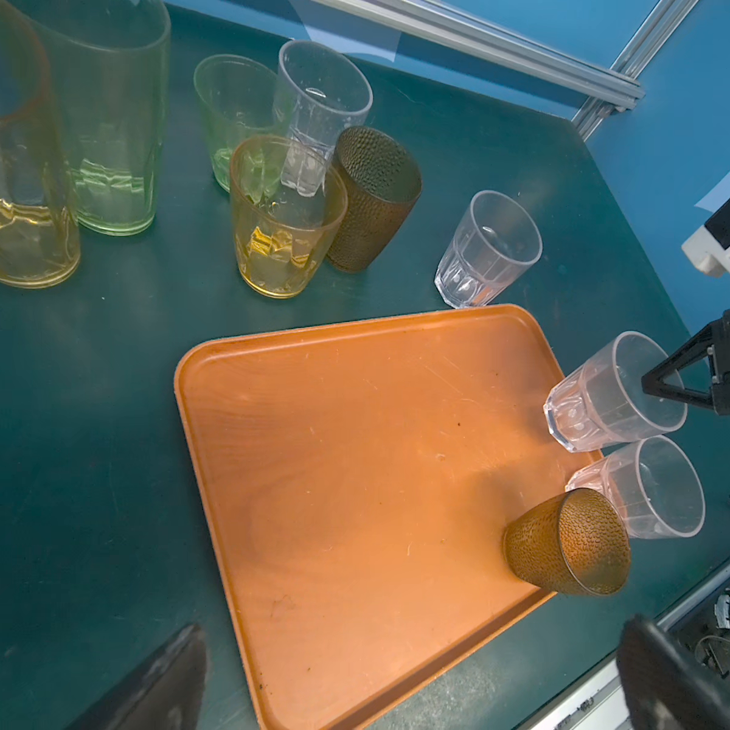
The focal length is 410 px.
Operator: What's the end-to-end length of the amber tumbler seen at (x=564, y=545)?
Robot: 9.5 centimeters
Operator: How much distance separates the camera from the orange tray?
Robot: 33.8 centimeters
